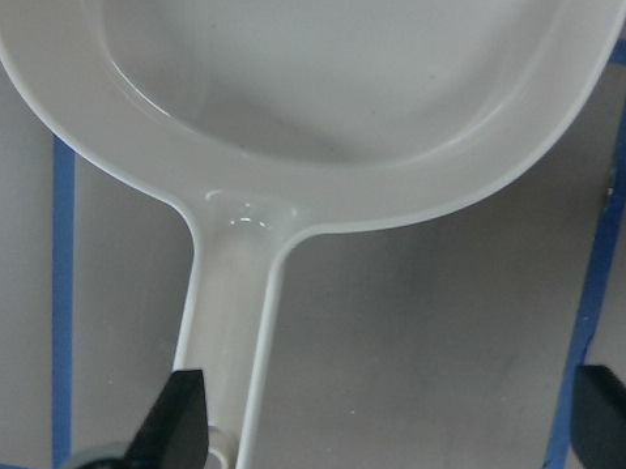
**Question:** Find the depth of pixel x=387, y=184. Report lengths in inches. Reply in plain English.
**Answer:** 9.6 inches, roughly.

**Question:** Say the depth of pixel x=264, y=20. Report lengths in inches. Reply in plain English.
**Answer:** About 9.8 inches from the camera.

**Question:** Could you check if pixel x=332, y=440 is closer to the camera than 7 inches?
**Answer:** No

